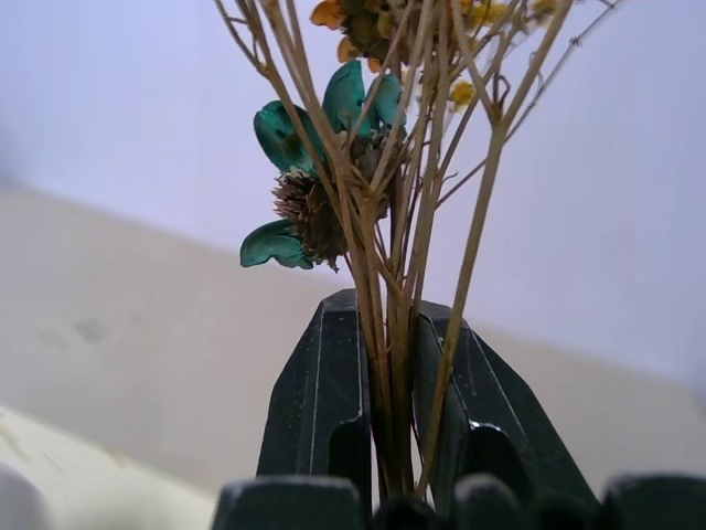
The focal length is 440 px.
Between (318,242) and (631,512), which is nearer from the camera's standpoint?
(631,512)

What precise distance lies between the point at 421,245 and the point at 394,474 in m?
0.040

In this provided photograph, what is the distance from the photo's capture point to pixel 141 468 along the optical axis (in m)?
0.362

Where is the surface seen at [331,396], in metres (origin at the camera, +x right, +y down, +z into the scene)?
(-0.002, 0.019, 0.062)

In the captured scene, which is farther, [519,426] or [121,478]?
[121,478]

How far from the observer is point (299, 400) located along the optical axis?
63 millimetres

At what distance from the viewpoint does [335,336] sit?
73mm

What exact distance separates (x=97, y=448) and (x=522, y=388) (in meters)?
0.413

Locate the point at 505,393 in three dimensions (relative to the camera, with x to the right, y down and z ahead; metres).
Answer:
(0.024, 0.019, 0.065)

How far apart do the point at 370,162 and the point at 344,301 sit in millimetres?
27

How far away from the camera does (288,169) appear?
0.102m

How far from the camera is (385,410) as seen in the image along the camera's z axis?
0.249ft

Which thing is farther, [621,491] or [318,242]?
[318,242]

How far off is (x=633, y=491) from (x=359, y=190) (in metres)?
0.058

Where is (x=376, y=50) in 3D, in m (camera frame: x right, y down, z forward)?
(0.006, -0.045, 0.092)

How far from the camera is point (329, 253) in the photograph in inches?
3.93

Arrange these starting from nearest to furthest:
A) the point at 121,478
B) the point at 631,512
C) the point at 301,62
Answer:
the point at 631,512
the point at 301,62
the point at 121,478

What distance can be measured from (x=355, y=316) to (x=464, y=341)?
0.76 inches

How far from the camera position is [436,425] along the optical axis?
2.61 inches

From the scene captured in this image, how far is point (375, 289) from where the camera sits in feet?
0.253

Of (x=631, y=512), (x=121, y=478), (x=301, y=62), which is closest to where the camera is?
(x=631, y=512)

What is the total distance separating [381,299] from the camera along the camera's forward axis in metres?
0.080
